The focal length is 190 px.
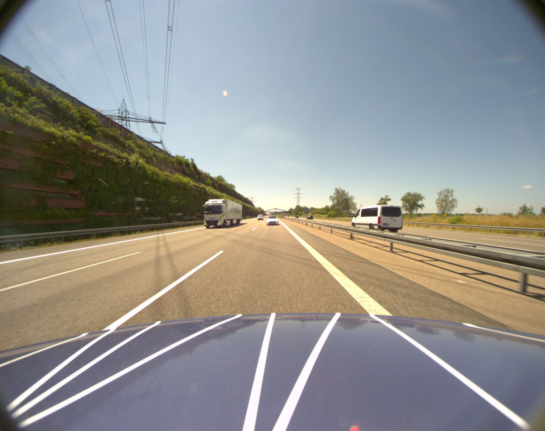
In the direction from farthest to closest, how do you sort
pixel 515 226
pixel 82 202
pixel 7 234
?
pixel 515 226, pixel 82 202, pixel 7 234

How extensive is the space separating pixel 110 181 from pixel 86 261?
1689 centimetres

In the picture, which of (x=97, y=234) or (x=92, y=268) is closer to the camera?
(x=92, y=268)

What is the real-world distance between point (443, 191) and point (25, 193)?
93.6 meters

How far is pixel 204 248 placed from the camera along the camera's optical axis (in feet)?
32.5

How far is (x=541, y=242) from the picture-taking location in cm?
1348

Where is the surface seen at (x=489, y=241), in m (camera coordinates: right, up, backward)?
(14.51, -1.61, -12.87)

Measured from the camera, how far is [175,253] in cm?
887

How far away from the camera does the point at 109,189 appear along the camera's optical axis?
19729 mm

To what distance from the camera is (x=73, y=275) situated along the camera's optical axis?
575cm

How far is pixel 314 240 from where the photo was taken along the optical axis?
39.5 feet

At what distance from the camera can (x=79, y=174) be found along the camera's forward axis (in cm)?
1683

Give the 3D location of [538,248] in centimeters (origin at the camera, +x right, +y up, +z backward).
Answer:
(1411, -164, -1018)

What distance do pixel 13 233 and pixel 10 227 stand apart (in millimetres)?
800

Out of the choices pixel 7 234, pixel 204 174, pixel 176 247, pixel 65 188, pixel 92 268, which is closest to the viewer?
pixel 92 268

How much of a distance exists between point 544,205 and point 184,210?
10937 centimetres

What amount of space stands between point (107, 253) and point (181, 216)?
88.9ft

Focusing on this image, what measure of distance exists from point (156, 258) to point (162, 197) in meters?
24.8

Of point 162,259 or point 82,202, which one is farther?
point 82,202

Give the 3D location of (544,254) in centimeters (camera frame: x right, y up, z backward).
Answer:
(1182, -161, -835)

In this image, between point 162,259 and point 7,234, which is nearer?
point 162,259

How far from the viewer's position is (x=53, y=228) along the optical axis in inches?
556

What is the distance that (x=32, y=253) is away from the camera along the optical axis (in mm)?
9652
